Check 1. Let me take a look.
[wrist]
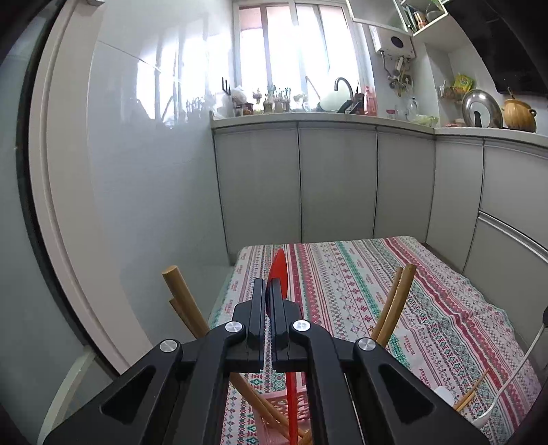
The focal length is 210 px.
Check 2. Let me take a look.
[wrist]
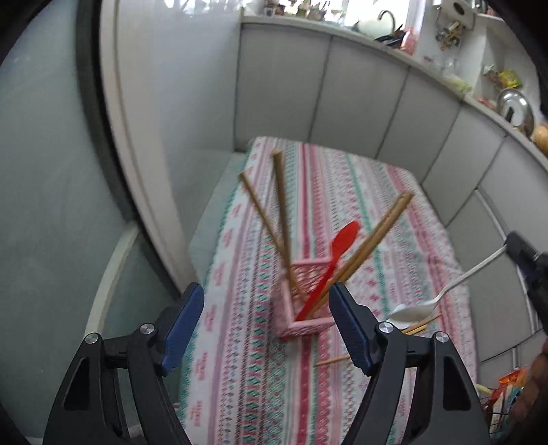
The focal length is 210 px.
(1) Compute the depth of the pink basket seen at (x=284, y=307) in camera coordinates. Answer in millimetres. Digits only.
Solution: 208
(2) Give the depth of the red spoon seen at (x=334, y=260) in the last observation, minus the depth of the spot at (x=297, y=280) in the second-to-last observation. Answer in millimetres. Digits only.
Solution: -249
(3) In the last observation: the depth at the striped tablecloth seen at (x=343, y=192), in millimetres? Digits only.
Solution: 509
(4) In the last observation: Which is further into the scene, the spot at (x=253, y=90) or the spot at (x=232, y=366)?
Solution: spot at (x=253, y=90)
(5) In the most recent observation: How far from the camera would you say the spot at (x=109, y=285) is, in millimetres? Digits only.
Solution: 161
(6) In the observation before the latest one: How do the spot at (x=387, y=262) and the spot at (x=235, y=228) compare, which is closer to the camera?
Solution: spot at (x=387, y=262)
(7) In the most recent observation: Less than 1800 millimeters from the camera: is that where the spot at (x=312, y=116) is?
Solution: yes
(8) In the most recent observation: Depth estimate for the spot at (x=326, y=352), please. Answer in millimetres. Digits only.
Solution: 263
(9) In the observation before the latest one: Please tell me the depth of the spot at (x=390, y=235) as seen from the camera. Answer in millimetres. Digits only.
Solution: 1051
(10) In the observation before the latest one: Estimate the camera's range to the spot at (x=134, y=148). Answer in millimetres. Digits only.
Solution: 379
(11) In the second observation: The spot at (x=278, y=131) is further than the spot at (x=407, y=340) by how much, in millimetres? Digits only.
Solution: 966
